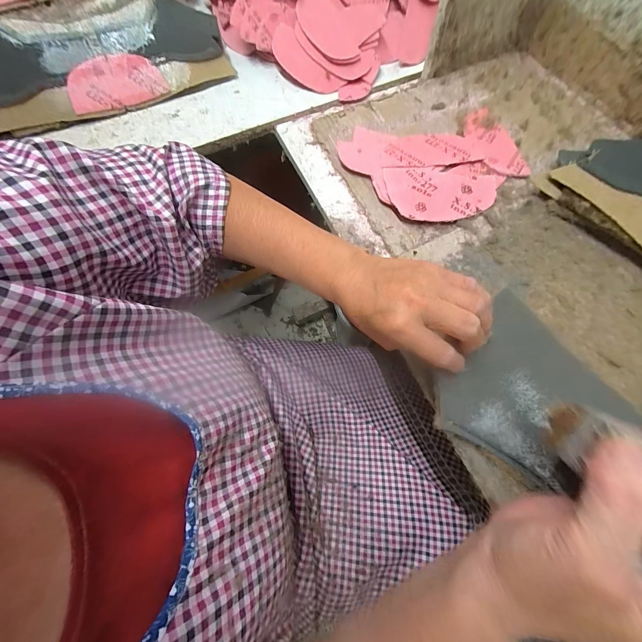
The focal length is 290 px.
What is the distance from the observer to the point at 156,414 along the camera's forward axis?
20.8cm

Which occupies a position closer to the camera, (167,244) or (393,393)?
(167,244)

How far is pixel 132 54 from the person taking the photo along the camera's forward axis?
1.384ft

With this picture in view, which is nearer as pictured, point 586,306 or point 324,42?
point 586,306

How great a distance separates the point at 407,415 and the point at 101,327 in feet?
1.515

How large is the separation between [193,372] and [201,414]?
0.133 ft

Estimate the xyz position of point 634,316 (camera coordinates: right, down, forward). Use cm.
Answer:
(33.5, -0.5, 31.0)

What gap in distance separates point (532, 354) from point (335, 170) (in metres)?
0.330

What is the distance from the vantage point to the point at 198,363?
0.265 metres

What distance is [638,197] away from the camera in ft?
1.036

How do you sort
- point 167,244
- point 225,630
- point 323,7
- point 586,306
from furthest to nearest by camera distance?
point 323,7 → point 586,306 → point 167,244 → point 225,630

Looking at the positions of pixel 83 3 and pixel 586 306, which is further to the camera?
pixel 83 3

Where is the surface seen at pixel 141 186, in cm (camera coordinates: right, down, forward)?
(-15.3, -11.5, 24.7)

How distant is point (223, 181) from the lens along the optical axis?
26.9cm

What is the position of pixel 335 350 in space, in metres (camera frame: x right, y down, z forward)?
(0.027, 0.056, 0.555)

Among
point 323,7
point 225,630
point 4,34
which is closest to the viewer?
point 225,630

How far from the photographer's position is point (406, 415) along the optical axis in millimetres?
509

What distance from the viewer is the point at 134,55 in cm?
42.3

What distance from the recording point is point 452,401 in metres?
0.267

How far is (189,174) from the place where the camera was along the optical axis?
0.262m

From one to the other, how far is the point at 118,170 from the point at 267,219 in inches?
4.95

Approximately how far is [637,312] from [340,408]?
378mm

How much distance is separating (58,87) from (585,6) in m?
0.762
